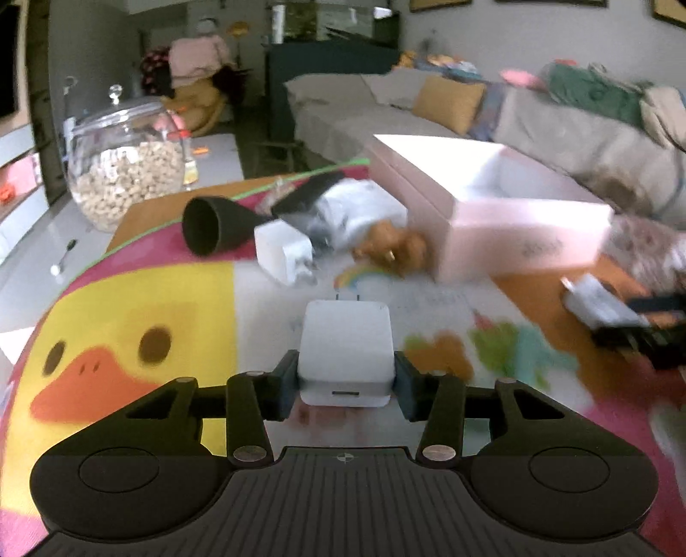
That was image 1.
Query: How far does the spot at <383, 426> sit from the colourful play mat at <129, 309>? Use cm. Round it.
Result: The 3D distance between the colourful play mat at <129, 309> and the spot at <383, 426> comes to 18 centimeters.
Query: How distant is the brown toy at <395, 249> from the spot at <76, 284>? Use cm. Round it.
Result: The spot at <76, 284> and the brown toy at <395, 249> sit about 28 centimeters from each other.
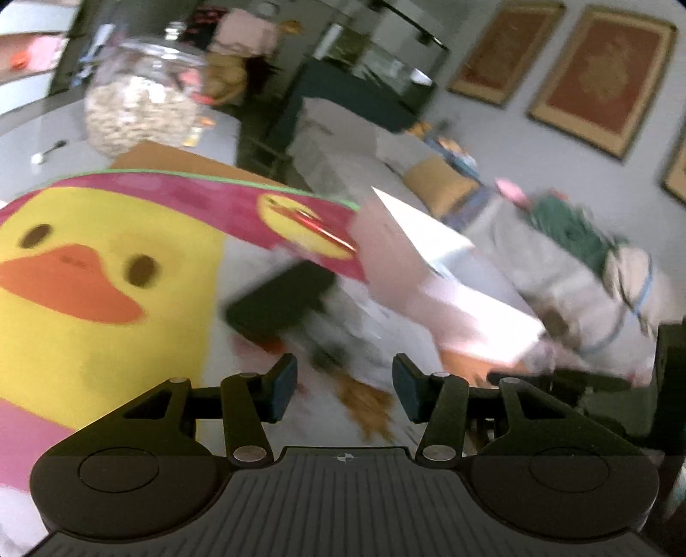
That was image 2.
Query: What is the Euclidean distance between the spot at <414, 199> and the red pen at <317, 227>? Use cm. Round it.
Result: The Euclidean distance from the spot at <414, 199> to the red pen at <317, 227> measures 115 centimeters.
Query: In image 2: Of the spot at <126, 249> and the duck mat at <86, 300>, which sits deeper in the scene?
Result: Between the spot at <126, 249> and the duck mat at <86, 300>, the one lying at greater depth is the spot at <126, 249>.
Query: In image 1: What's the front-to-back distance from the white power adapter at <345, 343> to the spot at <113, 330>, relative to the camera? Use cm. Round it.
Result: With the white power adapter at <345, 343> set to zero depth, the spot at <113, 330> sits at 3 centimeters.
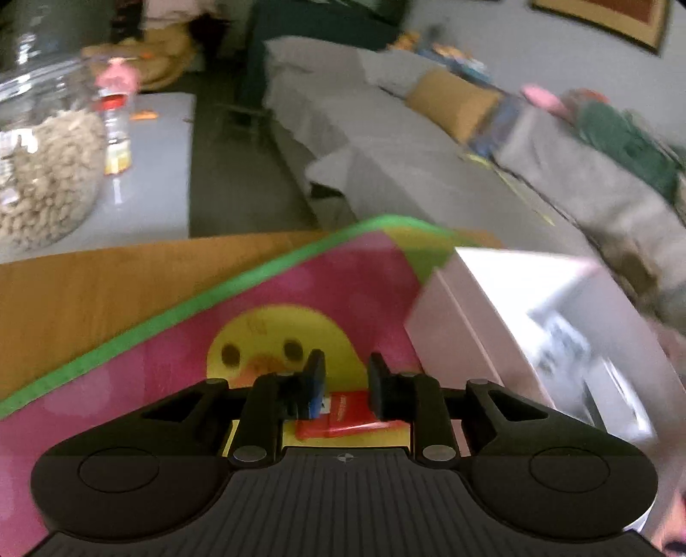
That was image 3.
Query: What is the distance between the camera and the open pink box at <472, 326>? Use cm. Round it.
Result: From the lens, the open pink box at <472, 326> is about 15 centimeters away.
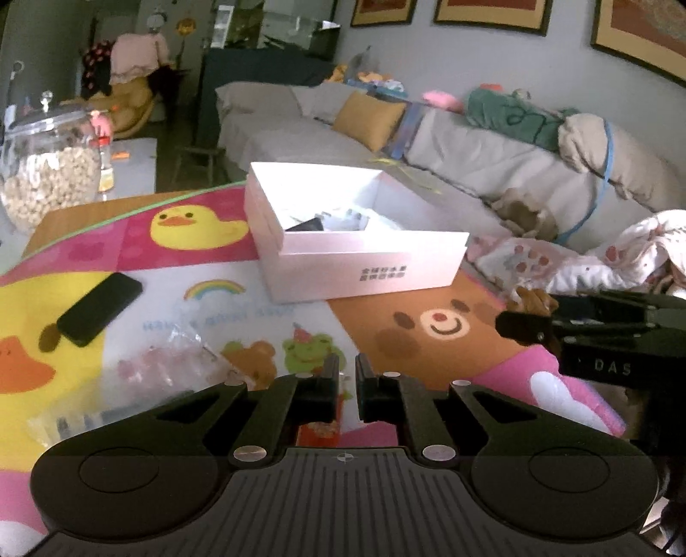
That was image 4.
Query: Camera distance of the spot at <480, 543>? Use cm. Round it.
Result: The spot at <480, 543> has a depth from the camera of 3 centimeters.
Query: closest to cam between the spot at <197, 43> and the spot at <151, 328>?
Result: Out of the spot at <197, 43> and the spot at <151, 328>, closest to the camera is the spot at <151, 328>.
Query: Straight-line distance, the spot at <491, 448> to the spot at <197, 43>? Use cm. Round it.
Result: Between the spot at <491, 448> and the spot at <197, 43>, the distance is 474 centimeters.
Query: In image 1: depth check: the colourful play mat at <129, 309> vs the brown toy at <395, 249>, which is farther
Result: Checking the colourful play mat at <129, 309> against the brown toy at <395, 249>, the farther from the camera turns out to be the brown toy.
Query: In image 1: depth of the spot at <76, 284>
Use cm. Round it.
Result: Along the camera's viewing axis, the spot at <76, 284> is 21 centimeters out.
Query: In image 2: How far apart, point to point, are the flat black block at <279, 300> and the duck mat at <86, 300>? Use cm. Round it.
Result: The distance separating the flat black block at <279, 300> and the duck mat at <86, 300> is roughly 12 centimeters.
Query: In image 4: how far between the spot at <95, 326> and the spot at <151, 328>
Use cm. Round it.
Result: Straight-line distance, the spot at <95, 326> to the spot at <151, 328>: 5 centimeters.
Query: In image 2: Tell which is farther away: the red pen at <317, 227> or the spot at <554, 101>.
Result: Of the red pen at <317, 227> and the spot at <554, 101>, the more distant from the viewpoint is the spot at <554, 101>.
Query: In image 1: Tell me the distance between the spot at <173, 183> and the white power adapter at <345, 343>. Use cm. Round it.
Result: The segment joining the spot at <173, 183> and the white power adapter at <345, 343> has a length of 59 centimeters.
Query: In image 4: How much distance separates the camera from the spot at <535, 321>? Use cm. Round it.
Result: Relative to the camera, the spot at <535, 321> sits at a depth of 16 centimeters.
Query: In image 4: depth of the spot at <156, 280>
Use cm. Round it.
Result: In camera coordinates, the spot at <156, 280> has a depth of 26 centimeters.
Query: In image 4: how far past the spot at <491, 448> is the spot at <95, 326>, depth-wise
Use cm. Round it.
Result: The distance from the camera to the spot at <95, 326> minus the distance to the spot at <491, 448> comes out to 13 centimeters.
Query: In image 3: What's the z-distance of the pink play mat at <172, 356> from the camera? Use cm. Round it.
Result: The pink play mat at <172, 356> sits 15 centimeters from the camera.
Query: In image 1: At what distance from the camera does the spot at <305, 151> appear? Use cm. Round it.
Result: The estimated depth of the spot at <305, 151> from the camera is 171 centimeters.
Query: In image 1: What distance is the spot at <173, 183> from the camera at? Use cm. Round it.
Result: The depth of the spot at <173, 183> is 56 centimeters.
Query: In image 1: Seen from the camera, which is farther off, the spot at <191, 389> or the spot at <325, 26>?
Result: Of the pair the spot at <191, 389> and the spot at <325, 26>, the one farther out is the spot at <325, 26>.
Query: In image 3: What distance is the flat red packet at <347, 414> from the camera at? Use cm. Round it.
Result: Looking through the camera, the flat red packet at <347, 414> is about 13 centimeters away.
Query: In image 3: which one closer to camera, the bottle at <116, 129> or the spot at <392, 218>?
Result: The nearer to the camera, of the bottle at <116, 129> and the spot at <392, 218>, is the spot at <392, 218>.
